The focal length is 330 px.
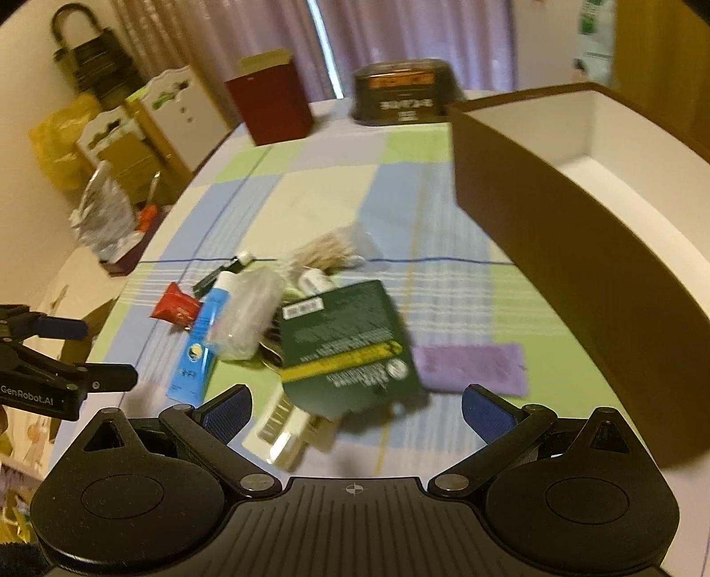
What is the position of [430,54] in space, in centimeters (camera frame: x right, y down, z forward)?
(33.7, -110.5, 111.7)

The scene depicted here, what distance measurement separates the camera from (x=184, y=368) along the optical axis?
29.2cm

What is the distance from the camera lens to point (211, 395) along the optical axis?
0.279m

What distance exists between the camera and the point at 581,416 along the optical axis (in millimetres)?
195

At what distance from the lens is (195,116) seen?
1025 mm

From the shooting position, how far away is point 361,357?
22.9 cm

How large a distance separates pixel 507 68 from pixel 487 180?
1311mm

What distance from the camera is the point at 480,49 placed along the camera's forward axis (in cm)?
101.3

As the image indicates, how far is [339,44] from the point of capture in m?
1.145

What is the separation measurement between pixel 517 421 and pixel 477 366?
0.149 m

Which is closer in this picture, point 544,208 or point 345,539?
point 345,539

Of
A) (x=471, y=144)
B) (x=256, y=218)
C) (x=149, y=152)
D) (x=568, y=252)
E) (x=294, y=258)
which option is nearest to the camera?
(x=568, y=252)

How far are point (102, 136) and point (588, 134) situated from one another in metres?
1.670

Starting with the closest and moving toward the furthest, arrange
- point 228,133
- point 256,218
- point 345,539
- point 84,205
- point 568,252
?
point 345,539 → point 568,252 → point 256,218 → point 84,205 → point 228,133

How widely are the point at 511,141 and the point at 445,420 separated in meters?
0.211

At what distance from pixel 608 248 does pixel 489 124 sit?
195 millimetres

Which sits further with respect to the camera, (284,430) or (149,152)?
(149,152)

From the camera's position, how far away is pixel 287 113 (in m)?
0.492

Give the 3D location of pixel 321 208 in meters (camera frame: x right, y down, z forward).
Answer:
(-0.039, -0.121, 0.396)

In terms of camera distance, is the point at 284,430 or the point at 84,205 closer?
the point at 284,430

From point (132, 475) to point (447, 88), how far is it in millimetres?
574

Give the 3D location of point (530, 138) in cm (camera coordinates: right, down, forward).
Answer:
(20.5, -19.5, 30.8)

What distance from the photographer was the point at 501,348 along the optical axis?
0.237 meters
